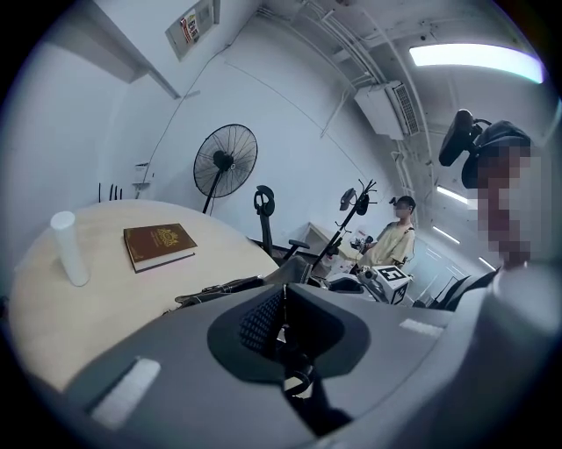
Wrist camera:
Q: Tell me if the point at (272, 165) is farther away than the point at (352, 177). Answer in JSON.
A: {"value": false}
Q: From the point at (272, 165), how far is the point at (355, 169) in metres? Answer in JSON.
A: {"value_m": 1.60}
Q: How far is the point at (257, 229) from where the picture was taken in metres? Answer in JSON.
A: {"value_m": 2.08}
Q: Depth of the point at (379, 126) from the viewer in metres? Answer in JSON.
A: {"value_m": 1.64}
